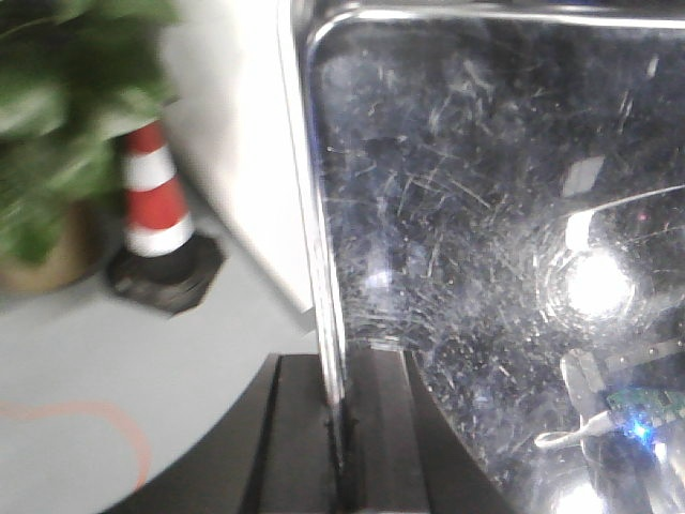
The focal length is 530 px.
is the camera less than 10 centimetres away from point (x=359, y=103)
no
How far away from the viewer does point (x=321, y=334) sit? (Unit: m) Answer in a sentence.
Measured from the camera, point (x=321, y=334) is 0.11 metres away.
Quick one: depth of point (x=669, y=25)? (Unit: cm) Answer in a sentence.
Point (x=669, y=25) lies at roughly 20 centimetres from the camera.
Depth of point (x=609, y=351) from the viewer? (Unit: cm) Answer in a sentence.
The range from the camera to point (x=609, y=351) is 20 centimetres.
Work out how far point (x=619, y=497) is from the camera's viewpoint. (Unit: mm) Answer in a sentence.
The estimated depth of point (x=619, y=497) from the camera is 187 millimetres.
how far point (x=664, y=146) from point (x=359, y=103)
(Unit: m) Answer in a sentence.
The estimated distance from point (x=359, y=103) to point (x=664, y=146) is 0.12 metres.
